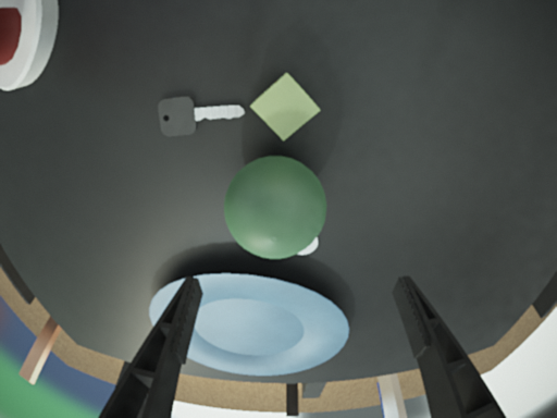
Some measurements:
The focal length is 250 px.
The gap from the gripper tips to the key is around 4 inches.
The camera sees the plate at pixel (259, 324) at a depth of 9 inches.
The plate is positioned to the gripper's left.
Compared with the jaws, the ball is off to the left.
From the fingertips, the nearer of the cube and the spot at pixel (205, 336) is the cube.
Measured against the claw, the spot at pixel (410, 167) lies right.
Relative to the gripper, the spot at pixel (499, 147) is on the right.
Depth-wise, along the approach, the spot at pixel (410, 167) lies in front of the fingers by 3 inches.
